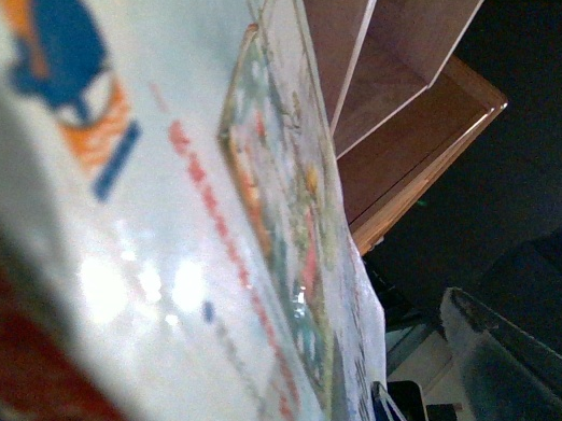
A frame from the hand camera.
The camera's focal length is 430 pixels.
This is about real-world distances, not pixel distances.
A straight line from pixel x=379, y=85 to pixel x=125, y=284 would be 86.7 centimetres long.
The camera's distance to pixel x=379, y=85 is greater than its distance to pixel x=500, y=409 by 77.7 centimetres.
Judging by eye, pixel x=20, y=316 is 5.3 centimetres from the camera.
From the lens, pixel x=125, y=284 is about 6.3 centimetres away.
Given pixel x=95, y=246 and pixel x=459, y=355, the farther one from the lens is pixel x=459, y=355.
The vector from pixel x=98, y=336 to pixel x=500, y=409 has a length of 7.5 centimetres.
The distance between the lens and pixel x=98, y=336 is 5.7 centimetres.
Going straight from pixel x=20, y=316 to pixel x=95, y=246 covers 1.3 centimetres.
